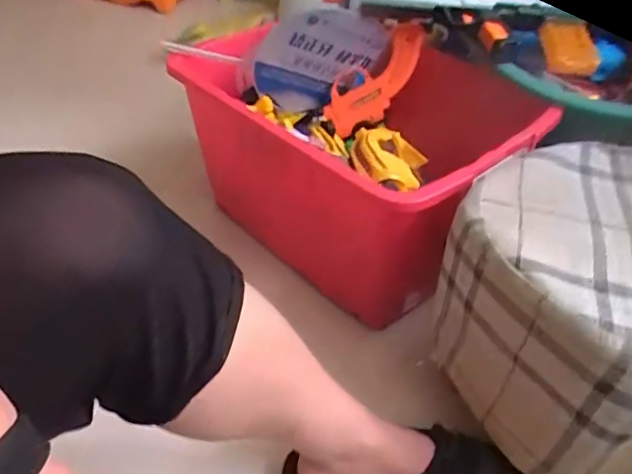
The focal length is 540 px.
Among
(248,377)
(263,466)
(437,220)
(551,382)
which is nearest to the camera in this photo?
(248,377)

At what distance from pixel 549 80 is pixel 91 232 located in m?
0.557

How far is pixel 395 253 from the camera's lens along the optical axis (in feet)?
2.042

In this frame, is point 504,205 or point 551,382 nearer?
point 551,382

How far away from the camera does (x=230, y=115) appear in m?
0.690

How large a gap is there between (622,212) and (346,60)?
0.431 metres

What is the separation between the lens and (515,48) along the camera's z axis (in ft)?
2.318

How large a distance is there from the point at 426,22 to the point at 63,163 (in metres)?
0.607

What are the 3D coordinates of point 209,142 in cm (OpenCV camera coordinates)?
(-15.8, -13.9, 80.1)

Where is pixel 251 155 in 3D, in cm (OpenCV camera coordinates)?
(-8.4, -10.7, 71.2)

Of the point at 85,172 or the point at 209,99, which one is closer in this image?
the point at 85,172

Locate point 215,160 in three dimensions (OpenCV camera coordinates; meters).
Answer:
(-0.151, -0.116, 0.815)

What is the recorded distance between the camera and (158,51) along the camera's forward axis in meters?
1.633

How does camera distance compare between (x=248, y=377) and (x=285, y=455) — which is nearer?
(x=248, y=377)

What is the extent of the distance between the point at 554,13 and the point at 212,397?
0.649 meters

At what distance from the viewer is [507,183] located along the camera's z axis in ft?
1.688

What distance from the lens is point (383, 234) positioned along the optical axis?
60.1cm

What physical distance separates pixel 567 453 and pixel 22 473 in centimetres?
42.8

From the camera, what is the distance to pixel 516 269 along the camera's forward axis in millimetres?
446

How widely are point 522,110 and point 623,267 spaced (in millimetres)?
280

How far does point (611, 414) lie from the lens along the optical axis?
0.416 meters

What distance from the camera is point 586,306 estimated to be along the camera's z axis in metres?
0.414

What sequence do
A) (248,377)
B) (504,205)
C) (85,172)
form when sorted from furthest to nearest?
(504,205) → (248,377) → (85,172)
